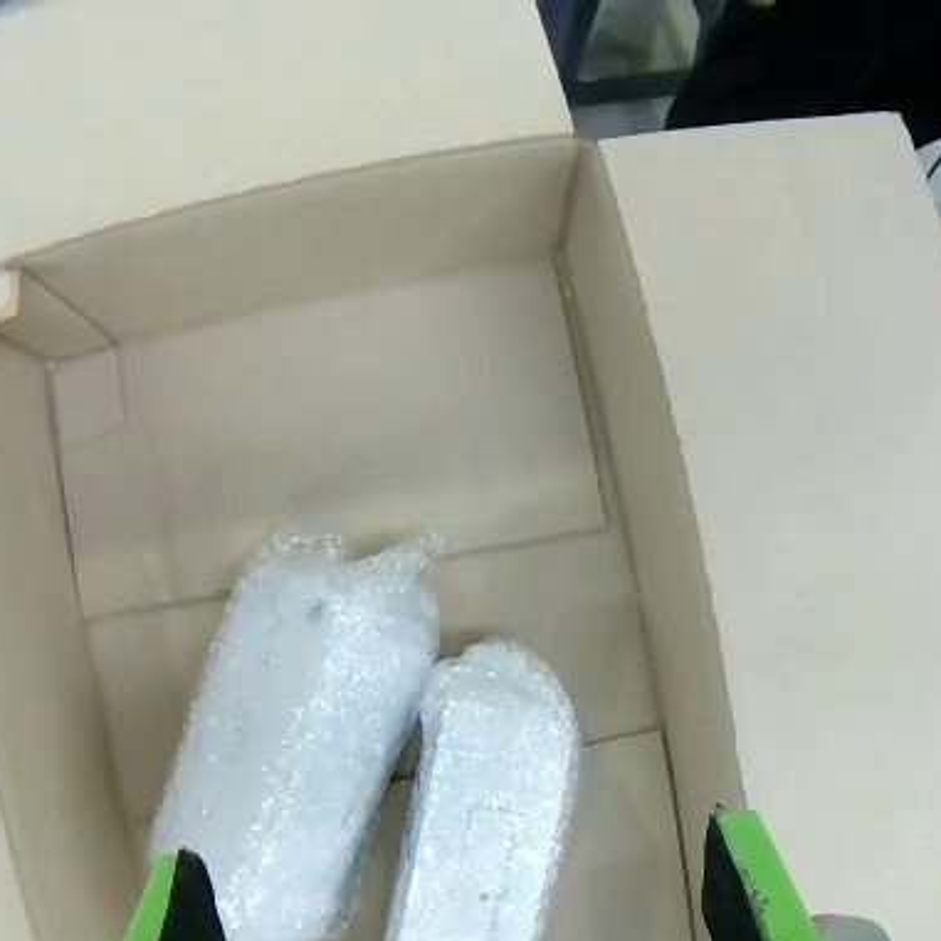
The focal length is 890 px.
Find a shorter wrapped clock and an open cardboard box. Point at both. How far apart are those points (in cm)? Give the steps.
Shorter wrapped clock: pixel (477, 860), depth ≈ 30.4 cm
Open cardboard box: pixel (322, 371), depth ≈ 38.3 cm
Gap in the image plane ≈ 20.2 cm
Depth gap = 38.3 - 30.4 = 7.9 cm
Distance = √(gap in the image plane² + depth gap²) = √(20.2² + 7.9²) = 21.7 cm
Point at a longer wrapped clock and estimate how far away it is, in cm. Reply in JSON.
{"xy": [292, 754], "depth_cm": 30.6}
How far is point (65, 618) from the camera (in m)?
0.373
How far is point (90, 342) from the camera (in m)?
0.379
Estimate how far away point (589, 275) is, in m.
0.334
